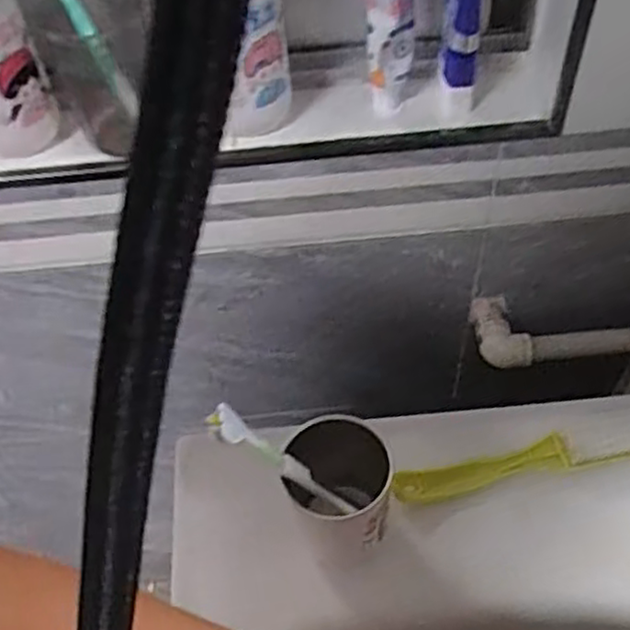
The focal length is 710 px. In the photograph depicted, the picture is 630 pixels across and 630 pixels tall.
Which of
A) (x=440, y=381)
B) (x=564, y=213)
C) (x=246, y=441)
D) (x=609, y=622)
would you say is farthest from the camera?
(x=440, y=381)

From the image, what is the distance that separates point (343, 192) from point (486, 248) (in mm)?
168

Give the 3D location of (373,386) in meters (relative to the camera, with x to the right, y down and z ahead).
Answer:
(0.073, 0.089, 0.874)

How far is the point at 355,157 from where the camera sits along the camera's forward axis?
62.5 centimetres

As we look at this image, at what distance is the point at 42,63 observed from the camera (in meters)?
0.634

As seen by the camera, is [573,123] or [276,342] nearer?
[573,123]

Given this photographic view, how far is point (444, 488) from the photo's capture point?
578mm

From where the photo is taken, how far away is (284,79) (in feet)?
1.964

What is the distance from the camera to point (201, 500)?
58.2 centimetres

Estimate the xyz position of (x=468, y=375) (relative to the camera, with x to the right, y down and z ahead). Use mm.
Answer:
(188, 74, 853)

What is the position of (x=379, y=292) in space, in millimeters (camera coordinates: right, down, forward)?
(70, -23, 763)

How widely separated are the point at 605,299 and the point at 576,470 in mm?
268

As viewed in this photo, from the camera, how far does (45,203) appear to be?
640mm

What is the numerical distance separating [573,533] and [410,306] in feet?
1.015

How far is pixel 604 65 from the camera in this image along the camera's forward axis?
21.43 inches

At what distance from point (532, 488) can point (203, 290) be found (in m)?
0.381

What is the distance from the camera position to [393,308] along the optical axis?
2.559 ft

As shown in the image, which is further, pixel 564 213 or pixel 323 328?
pixel 323 328

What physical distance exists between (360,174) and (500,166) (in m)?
0.122

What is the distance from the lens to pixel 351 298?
76.9 centimetres

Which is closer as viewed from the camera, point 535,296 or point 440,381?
point 535,296

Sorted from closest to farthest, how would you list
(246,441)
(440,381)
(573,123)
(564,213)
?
(246,441), (573,123), (564,213), (440,381)

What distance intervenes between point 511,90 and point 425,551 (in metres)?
0.394
